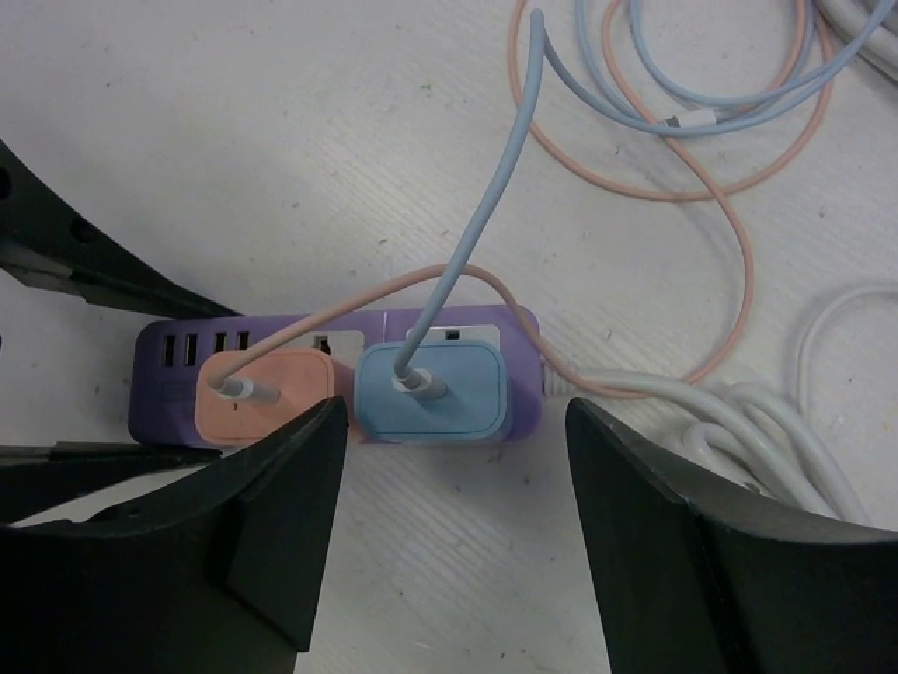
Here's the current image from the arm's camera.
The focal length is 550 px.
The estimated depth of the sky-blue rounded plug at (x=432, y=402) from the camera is fourteen centimetres.
